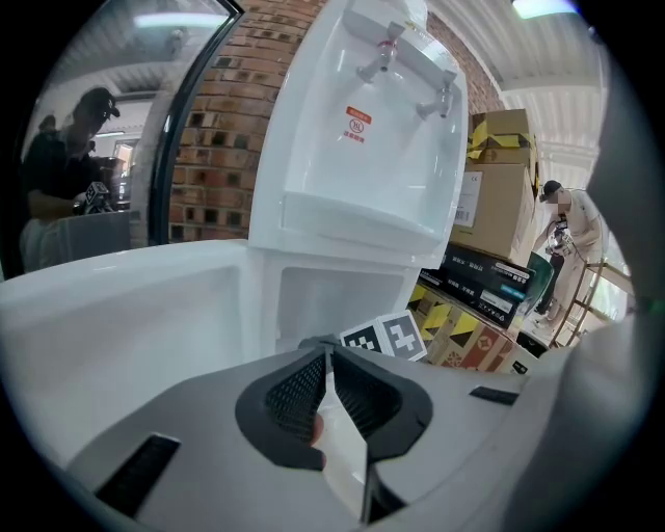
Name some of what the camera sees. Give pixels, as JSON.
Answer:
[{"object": "person", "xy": [583, 219]}]

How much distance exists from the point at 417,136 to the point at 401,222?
0.536ft

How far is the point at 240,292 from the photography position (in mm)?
149

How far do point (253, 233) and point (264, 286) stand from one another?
0.073 m

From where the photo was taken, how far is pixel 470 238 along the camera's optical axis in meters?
0.318

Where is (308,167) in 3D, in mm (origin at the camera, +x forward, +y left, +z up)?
(150, 27, 99)

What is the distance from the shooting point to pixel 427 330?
38.9 cm

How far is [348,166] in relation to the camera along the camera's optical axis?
0.557 feet

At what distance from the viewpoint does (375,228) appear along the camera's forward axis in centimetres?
16.0

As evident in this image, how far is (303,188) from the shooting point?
0.511 ft

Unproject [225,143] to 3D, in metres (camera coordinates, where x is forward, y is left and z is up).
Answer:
(0.327, 0.302, 0.331)

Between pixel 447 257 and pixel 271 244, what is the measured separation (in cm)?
47.9

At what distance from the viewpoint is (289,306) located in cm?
23.0

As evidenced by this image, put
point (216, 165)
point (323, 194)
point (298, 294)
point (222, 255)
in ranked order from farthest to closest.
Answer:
1. point (216, 165)
2. point (298, 294)
3. point (323, 194)
4. point (222, 255)

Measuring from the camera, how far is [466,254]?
35.8 cm

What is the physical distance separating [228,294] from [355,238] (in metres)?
0.144

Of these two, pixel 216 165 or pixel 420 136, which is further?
pixel 216 165

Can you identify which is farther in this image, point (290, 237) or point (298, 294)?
point (298, 294)
